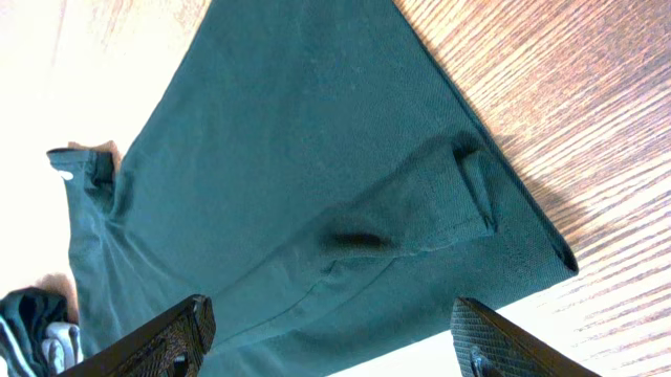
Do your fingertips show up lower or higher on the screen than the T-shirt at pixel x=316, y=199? lower
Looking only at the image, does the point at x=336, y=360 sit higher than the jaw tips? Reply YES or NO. NO
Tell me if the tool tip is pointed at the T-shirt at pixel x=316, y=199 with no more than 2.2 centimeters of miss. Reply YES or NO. NO
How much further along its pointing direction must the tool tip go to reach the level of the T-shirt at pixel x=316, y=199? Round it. roughly 15 centimeters
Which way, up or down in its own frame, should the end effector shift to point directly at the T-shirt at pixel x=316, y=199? down
